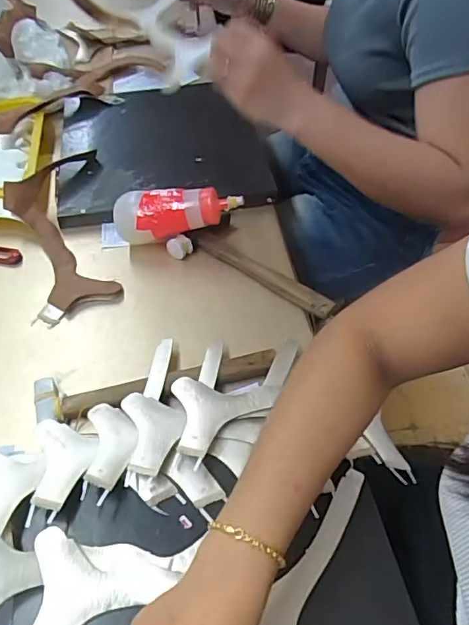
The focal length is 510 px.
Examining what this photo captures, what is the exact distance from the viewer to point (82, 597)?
38.7 centimetres

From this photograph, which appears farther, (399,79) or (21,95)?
(21,95)

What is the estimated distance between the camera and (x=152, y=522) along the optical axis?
0.428 metres

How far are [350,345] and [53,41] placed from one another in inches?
31.95

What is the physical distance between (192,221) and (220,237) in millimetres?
51

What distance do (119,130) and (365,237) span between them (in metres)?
0.419

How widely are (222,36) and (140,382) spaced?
1.210 feet

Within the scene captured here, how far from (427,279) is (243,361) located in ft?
0.759

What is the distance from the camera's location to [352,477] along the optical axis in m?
0.449

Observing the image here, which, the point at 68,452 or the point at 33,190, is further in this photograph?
the point at 33,190

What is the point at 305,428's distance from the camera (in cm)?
36.4

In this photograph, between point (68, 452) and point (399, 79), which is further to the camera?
point (399, 79)

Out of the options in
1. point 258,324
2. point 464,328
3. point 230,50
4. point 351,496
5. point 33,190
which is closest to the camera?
point 464,328

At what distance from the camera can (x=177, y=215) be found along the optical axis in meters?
0.621

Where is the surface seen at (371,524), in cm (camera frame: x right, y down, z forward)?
(11.2, 17.6, 43.4)

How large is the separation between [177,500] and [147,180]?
1.461ft

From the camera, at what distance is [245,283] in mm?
621

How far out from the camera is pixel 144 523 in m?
0.427

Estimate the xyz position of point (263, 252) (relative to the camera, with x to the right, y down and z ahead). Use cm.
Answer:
(3.5, -7.5, 63.8)

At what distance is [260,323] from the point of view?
586mm

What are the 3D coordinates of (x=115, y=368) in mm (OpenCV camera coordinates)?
(-132, 61, 549)

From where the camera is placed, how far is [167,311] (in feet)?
1.961

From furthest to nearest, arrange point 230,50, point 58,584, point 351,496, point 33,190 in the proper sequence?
point 33,190 → point 230,50 → point 351,496 → point 58,584
